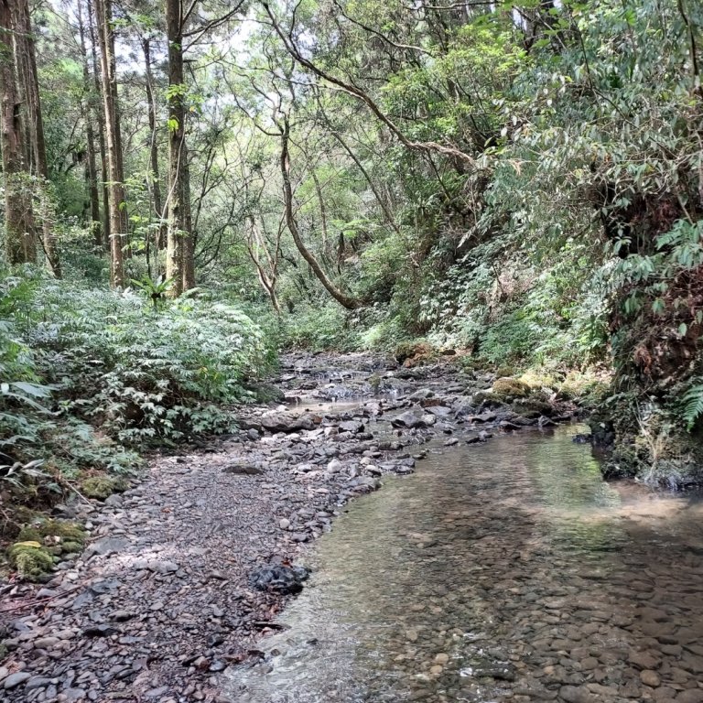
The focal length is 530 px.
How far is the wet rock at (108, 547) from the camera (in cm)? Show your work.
Edge pixels: (87, 551), (128, 540)
Real span ≈ 33.8 cm
Apparent span = √((128 - 87)² + (551 - 540)²) = 42 px
Distance from the camera = focal length × real span / apparent span = 530 × 33.8 / 42 = 426.5 cm
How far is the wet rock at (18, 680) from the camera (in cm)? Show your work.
Edge pixels: (3, 687), (30, 673)
Real span ≈ 15.6 cm
Apparent span = √((30 - 3)² + (687 - 673)²) = 30 px
Distance from the camera = focal length × real span / apparent span = 530 × 15.6 / 30 = 275.6 cm
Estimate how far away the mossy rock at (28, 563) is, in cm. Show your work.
Edge pixels: (8, 558), (54, 558)
Real span ≈ 32.1 cm
Apparent span = 54 - 8 = 46 px
Distance from the camera = focal length × real span / apparent span = 530 × 32.1 / 46 = 369.8 cm
